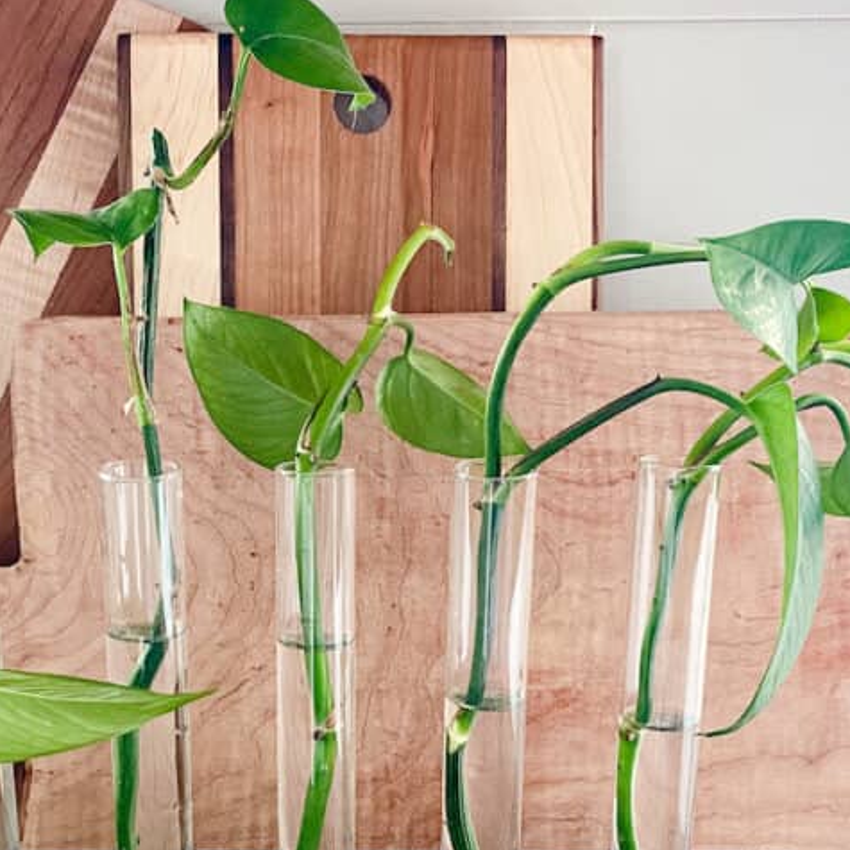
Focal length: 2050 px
### Which one is less deep in the scene, the pothos stem at <169, 582> or the rectangular cutting board at <374, 179>?
pothos stem

### What is the direct line distance between the light wood cutting board at <748, 786> and the pothos stem at <169, 582>? Answer in mm. Leave out the unit.
239

